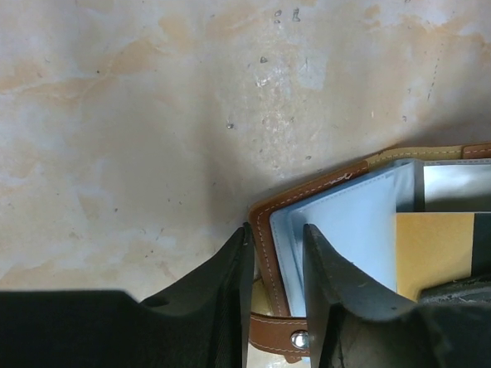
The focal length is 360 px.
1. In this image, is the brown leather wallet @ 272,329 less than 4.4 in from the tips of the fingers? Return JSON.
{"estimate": true}
